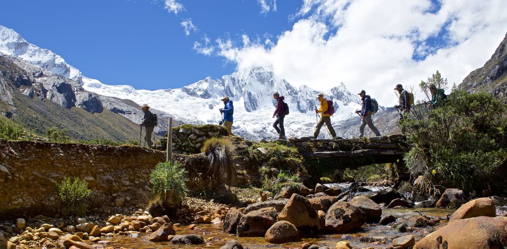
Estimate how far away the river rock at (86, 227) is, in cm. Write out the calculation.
Endpoints: (75, 227), (94, 225)
Physical size ~ 41.6 cm
Apparent size = sqrt((94 - 75)**2 + (227 - 225)**2) = 19 px
Focal length ~ 340 px
Distance = focal length * physical size / apparent size = 340 * 41.6 / 19 = 744.4 cm
